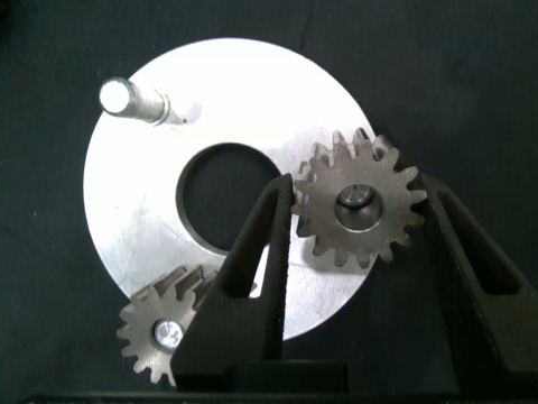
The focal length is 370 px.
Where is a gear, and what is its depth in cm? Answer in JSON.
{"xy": [356, 198], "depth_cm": 12.3}
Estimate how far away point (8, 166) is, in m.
0.174
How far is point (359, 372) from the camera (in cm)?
17.7
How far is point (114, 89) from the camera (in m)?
0.132
